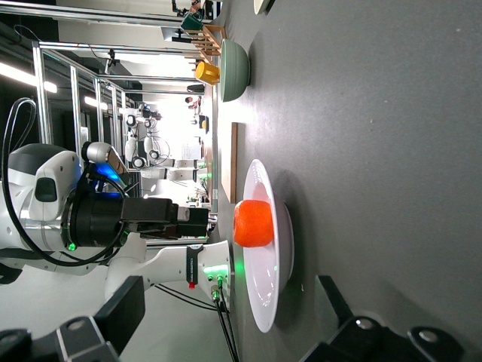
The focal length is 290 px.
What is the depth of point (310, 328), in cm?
28.9
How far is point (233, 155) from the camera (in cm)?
84.0
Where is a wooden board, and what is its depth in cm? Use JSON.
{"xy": [228, 150], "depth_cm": 89.0}
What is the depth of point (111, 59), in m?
2.01
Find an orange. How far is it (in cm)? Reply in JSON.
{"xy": [253, 231], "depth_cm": 35.5}
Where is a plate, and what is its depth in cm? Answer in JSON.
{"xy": [268, 264], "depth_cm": 41.5}
